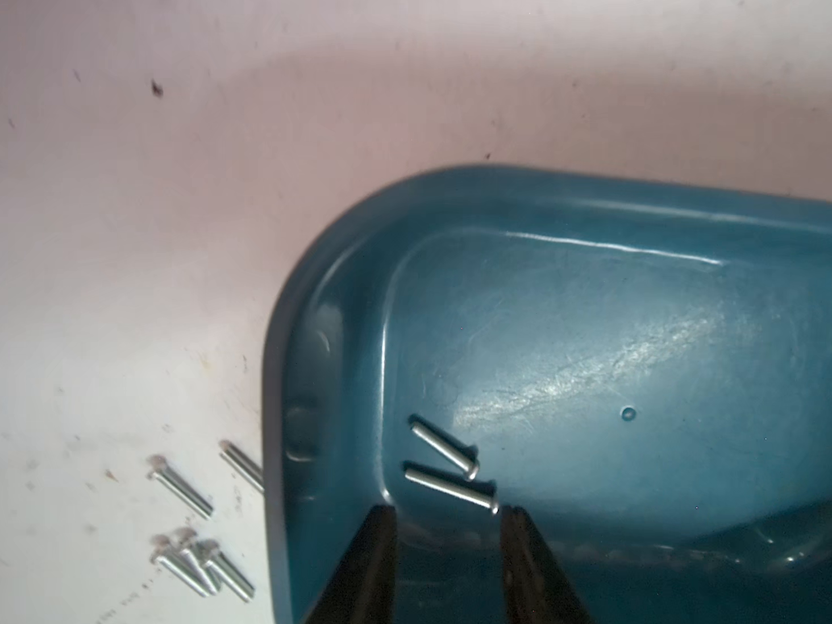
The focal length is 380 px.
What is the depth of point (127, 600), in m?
0.199
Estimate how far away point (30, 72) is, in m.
0.128
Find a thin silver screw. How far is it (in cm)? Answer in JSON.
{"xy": [162, 473], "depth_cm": 17.4}
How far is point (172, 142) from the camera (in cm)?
13.4
